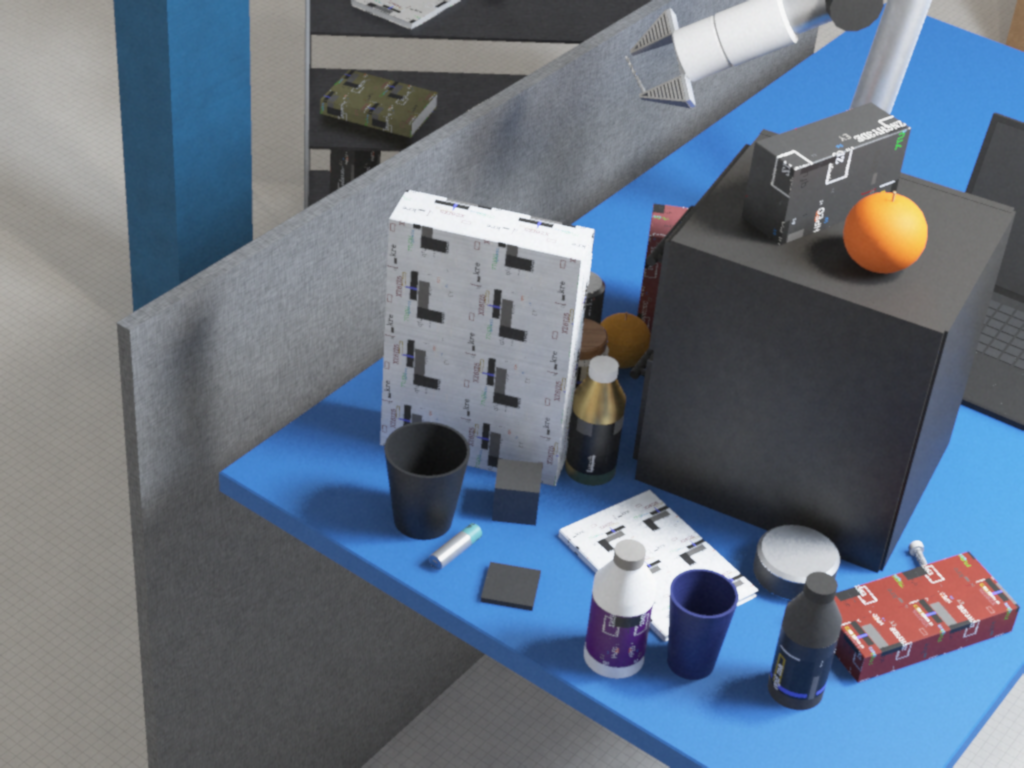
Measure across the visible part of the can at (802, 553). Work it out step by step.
True size ≈ 8.7 cm
Edge pixels: (756, 576), (829, 541)
Apparent size = √((829 - 756)² + (576 - 541)²) = 81 px
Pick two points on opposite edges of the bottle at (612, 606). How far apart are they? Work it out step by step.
True size ≈ 5.9 cm
Edge pixels: (590, 604), (651, 612)
Apparent size = √((651 - 590)² + (612 - 604)²) = 62 px
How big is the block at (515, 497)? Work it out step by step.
True size ≈ 6.4 cm
Edge pixels: (513, 522), (520, 461)
Apparent size = √((520 - 513)² + (522 - 461)²) = 61 px
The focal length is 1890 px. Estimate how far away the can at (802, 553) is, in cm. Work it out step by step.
Depth = focal length × true size / apparent size = 1890 × 8.7 / 81 = 203.0 cm
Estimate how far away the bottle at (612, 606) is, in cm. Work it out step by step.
Depth = focal length × true size / apparent size = 1890 × 5.9 / 62 = 179.9 cm
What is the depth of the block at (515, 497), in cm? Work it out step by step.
Depth = focal length × true size / apparent size = 1890 × 6.4 / 61 = 198.3 cm
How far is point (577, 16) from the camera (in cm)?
377.8
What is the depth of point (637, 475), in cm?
205.5
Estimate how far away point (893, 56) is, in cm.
221.9
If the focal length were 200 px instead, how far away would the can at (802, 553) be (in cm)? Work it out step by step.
Depth = focal length × true size / apparent size = 200 × 8.7 / 81 = 21.5 cm
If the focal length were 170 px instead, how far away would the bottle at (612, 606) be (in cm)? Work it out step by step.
Depth = focal length × true size / apparent size = 170 × 5.9 / 62 = 16.2 cm
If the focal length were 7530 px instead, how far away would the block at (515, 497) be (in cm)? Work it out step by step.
Depth = focal length × true size / apparent size = 7530 × 6.4 / 61 = 790.0 cm
